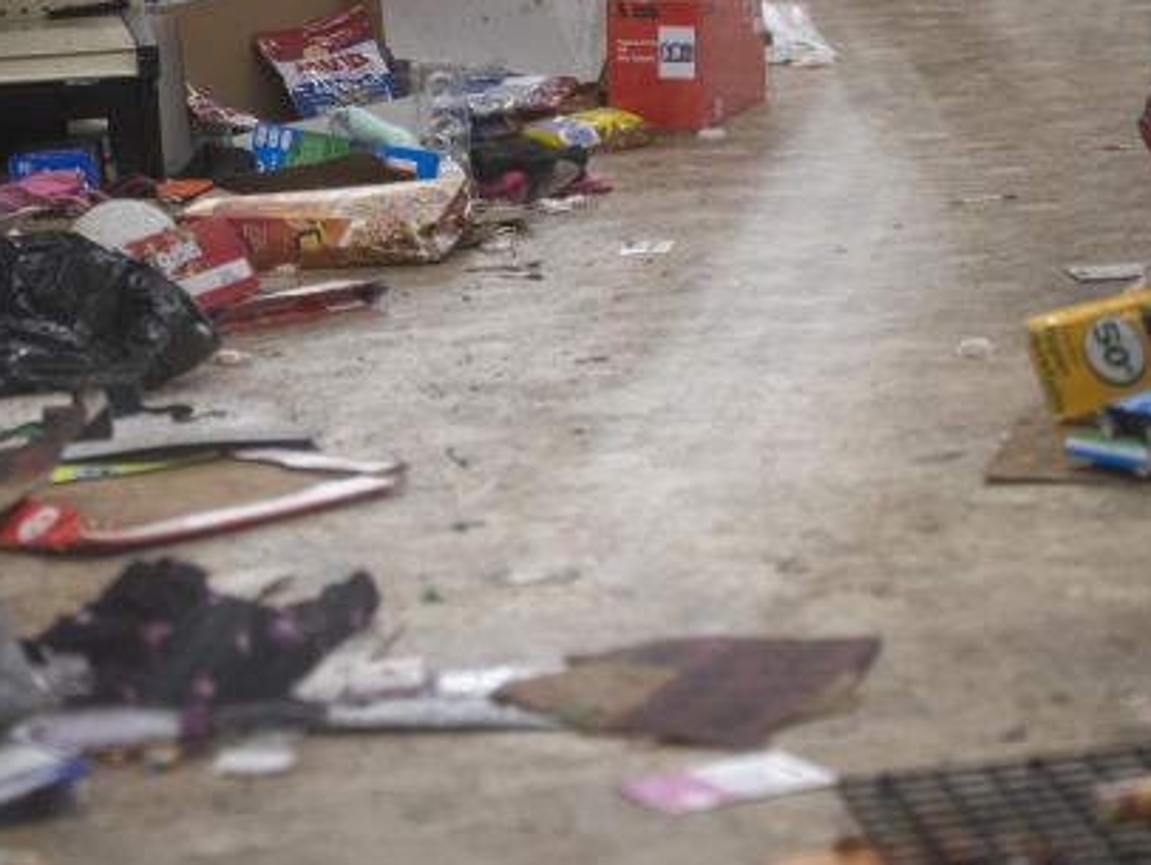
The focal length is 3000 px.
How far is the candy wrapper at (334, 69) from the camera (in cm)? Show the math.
Edges: (273, 78), (383, 47)
Physical span: about 25.4 cm
Span in pixels = sqrt((383 - 273)^2 + (78 - 47)^2) = 114 px
Depth = focal length * physical span / span in pixels = 3000 * 25.4 / 114 = 668.4 cm
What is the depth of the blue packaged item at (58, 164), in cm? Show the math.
Edges: (7, 161), (97, 168)
Physical span: about 18.4 cm
Span in pixels = sqrt((97 - 7)^2 + (168 - 161)^2) = 90 px
Depth = focal length * physical span / span in pixels = 3000 * 18.4 / 90 = 613.3 cm
